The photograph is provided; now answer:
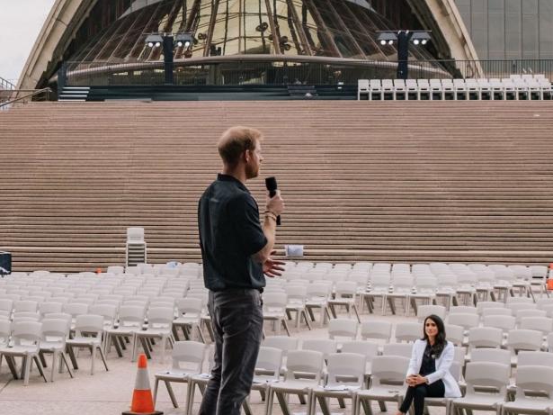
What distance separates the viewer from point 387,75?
1901 inches

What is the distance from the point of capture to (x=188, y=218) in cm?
2645

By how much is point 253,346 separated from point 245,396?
0.78 ft

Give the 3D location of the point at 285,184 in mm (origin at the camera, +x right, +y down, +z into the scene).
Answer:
(256, -656, 27917)

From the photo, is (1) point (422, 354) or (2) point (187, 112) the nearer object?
(1) point (422, 354)

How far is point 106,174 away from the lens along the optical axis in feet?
95.7

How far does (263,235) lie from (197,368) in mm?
6880

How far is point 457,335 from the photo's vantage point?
10994 mm

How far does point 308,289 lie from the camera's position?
1566 centimetres

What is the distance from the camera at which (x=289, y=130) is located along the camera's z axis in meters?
32.5

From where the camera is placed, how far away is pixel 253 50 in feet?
159

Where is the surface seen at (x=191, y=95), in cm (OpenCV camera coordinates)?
(-355, -465, 4173)

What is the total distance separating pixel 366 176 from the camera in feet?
92.5

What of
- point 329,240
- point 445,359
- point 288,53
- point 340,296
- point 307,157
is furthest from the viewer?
point 288,53

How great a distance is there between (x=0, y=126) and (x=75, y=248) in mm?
10204

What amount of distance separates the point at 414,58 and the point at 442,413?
41109 millimetres

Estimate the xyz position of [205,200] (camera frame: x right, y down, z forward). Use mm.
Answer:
(-322, -34, 4573)

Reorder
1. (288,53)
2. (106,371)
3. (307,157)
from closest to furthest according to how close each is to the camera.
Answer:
(106,371), (307,157), (288,53)

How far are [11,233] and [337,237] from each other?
840 cm

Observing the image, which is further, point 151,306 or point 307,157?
point 307,157

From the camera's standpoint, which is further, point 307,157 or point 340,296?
point 307,157

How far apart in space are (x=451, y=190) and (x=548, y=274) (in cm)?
630

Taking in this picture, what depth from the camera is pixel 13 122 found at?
34162 mm
